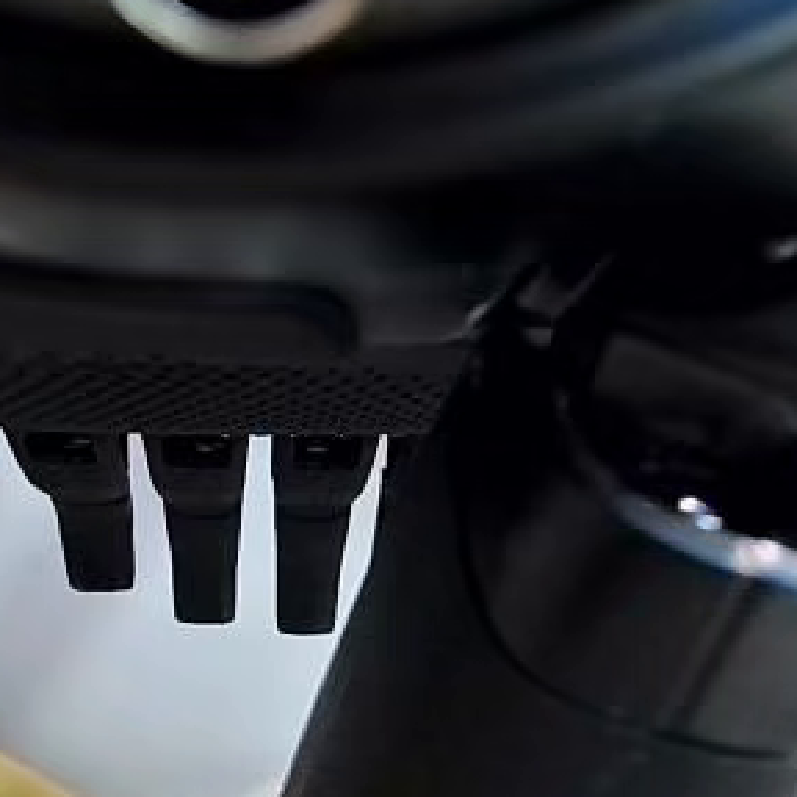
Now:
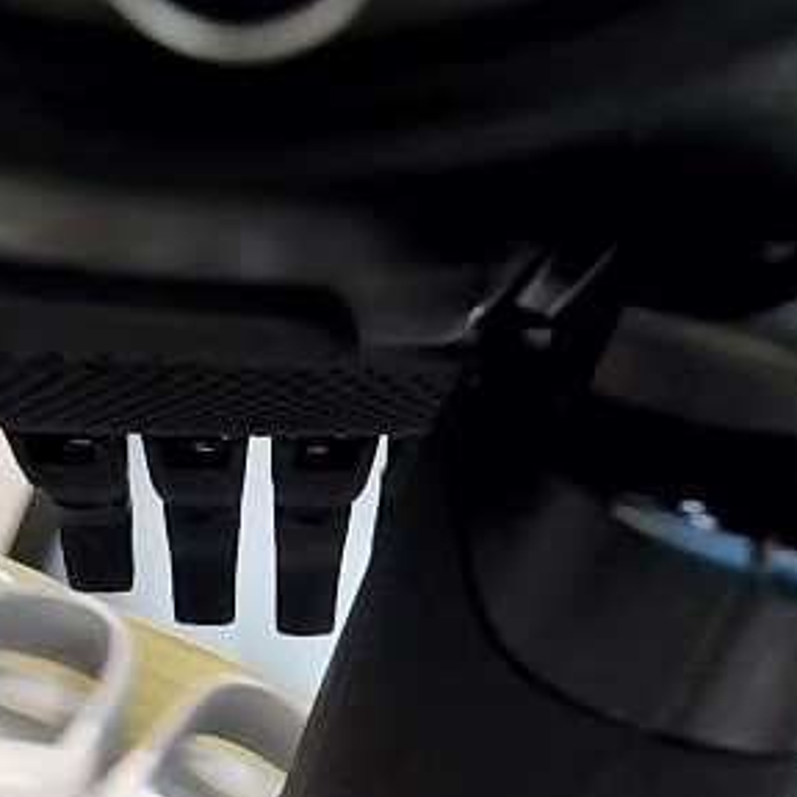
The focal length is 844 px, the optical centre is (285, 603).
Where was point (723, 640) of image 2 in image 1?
on the gripper
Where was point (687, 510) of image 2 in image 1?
on the gripper
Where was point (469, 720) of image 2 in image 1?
on the gripper
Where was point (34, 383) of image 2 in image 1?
on the gripper
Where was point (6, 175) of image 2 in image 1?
on the gripper
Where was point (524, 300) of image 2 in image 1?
on the gripper
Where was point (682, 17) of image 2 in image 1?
on the gripper
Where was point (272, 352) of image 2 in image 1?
on the gripper
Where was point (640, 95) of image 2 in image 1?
on the gripper
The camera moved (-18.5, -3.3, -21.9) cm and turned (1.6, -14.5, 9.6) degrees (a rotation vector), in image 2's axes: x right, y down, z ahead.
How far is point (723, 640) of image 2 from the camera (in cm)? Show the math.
Match in image 1: it moves with the camera, so can't triangulate
Estimated depth ≈ 5.4 cm
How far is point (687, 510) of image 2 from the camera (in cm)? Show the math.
Match in image 1: it moves with the camera, so can't triangulate
Estimated depth ≈ 5.4 cm
